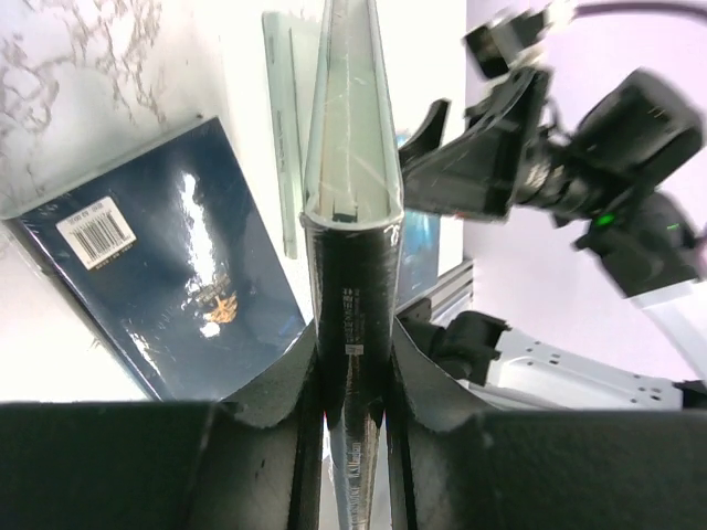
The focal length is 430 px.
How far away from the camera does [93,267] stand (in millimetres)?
259

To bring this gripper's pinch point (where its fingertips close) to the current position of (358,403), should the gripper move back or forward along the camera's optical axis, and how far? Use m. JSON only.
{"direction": "back", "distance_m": 0.044}

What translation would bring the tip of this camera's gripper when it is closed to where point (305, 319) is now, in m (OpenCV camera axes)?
(-0.057, 0.038, 0.314)

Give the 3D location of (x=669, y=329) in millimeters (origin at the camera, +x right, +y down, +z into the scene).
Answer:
(269, 55, 372)

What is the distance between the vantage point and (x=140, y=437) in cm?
3.3

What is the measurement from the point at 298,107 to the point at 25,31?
202 millimetres

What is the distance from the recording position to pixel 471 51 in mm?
340

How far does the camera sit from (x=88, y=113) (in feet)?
0.88

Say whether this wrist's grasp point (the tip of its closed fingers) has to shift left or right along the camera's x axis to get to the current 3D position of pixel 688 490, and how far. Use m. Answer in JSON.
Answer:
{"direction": "right", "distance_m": 0.024}

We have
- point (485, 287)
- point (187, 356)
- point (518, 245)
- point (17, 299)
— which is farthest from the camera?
point (485, 287)

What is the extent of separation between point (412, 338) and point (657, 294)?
0.30 meters

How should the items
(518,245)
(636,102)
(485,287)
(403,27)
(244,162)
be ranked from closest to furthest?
(636,102), (244,162), (403,27), (518,245), (485,287)

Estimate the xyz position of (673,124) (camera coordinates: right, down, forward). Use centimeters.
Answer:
(20.4, -9.3, 27.8)

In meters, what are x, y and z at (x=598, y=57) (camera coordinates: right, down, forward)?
(0.364, -0.319, 0.655)

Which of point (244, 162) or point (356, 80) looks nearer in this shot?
point (356, 80)

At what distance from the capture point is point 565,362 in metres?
0.50

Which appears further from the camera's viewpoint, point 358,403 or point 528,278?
point 528,278

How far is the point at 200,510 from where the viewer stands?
34mm

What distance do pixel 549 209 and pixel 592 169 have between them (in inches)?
1.66

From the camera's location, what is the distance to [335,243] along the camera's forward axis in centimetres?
7.6

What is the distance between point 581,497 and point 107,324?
0.30 metres

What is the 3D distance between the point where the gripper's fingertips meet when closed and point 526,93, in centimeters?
19.8

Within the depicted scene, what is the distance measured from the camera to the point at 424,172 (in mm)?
265

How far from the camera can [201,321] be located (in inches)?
12.91

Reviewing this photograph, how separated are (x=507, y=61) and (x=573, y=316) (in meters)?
0.61

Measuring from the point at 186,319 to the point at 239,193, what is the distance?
10.5cm

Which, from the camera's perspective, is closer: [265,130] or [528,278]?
[265,130]
